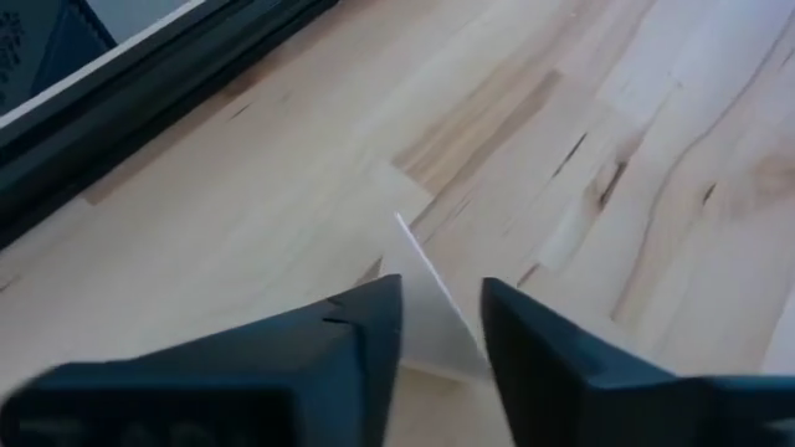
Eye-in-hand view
Q1. Would the gripper still be short of the small pale natural wood block near (427, 309) after advancing 0.9 centimeters in the direction it points?
A1. Yes.

Q2. To center the small pale natural wood block near (427, 309) on the gripper's axis, what sideways and vertical motion is required?
A2. 0.1 centimeters to the left, 1.7 centimeters down.

